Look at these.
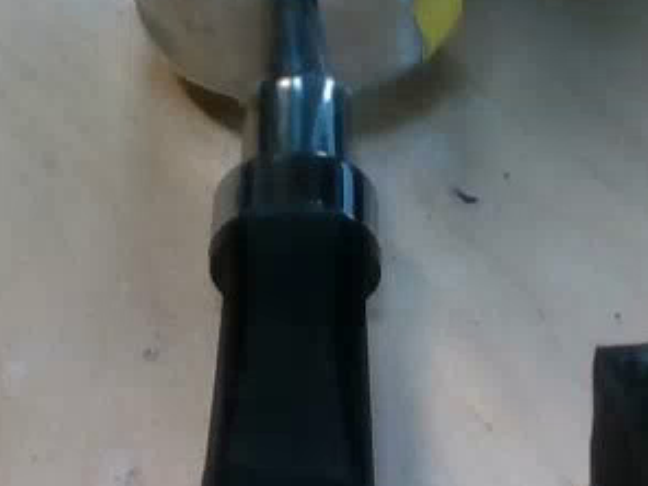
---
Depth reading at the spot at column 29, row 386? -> 0.205 m.
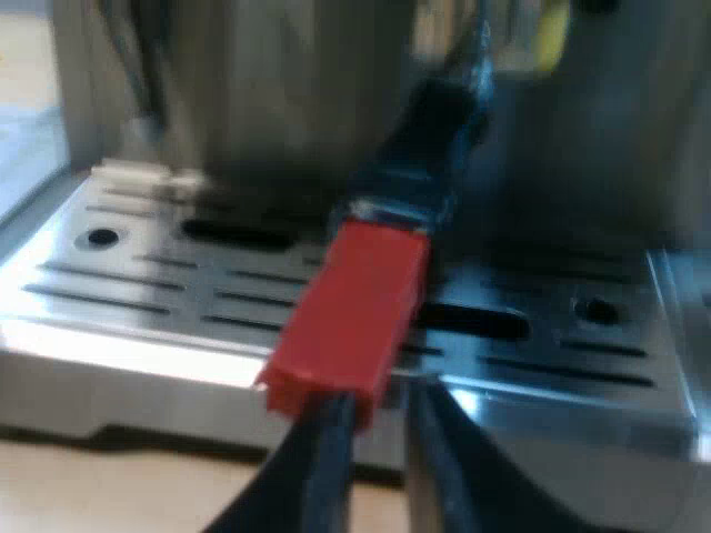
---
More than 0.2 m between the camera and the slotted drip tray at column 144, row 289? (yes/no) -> yes
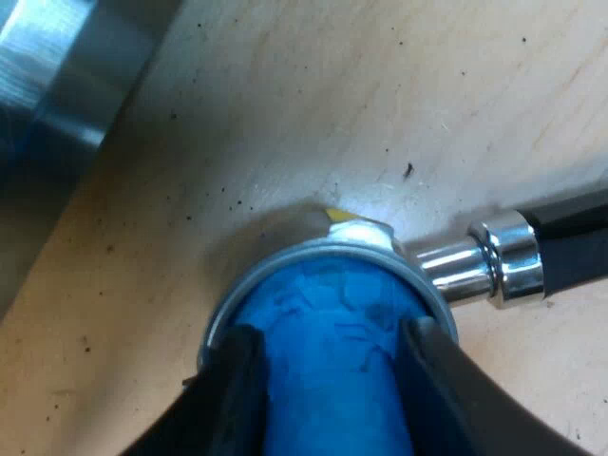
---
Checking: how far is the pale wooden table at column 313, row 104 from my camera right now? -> The camera is 0.163 m from the pale wooden table at column 313, row 104.
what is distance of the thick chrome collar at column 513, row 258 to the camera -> I'd estimate 0.149 m.
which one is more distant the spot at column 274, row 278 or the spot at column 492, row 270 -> The spot at column 492, row 270, by depth.
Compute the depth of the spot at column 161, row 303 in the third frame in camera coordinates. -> The spot at column 161, row 303 in the third frame sits about 0.164 m away.
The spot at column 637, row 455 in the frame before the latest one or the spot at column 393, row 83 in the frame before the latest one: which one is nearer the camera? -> I'd say the spot at column 637, row 455 in the frame before the latest one.
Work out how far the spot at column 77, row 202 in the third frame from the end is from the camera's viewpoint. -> Maybe 0.224 m.
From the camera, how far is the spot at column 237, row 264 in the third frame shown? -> Around 0.165 m.
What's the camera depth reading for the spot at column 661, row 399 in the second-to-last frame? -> Its depth is about 0.233 m.
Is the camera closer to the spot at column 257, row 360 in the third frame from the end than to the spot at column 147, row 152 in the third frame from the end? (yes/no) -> yes
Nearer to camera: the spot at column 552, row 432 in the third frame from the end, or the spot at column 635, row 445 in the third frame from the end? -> the spot at column 635, row 445 in the third frame from the end
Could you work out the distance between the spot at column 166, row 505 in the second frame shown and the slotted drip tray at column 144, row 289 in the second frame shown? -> 0.080 m
